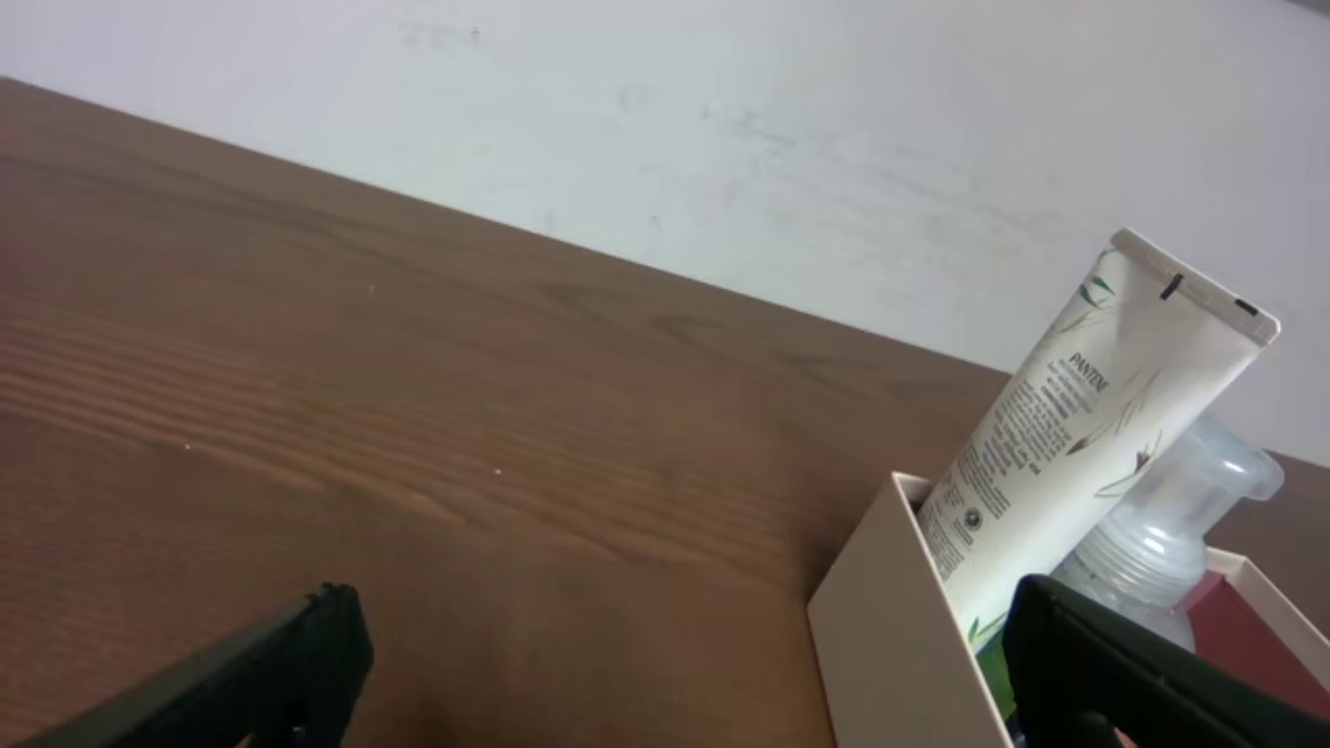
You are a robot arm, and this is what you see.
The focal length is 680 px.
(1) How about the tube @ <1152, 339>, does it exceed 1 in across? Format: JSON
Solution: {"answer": true}
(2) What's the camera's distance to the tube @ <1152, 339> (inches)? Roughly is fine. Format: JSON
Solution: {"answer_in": 8}
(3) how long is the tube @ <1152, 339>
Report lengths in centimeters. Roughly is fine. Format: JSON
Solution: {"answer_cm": 13}
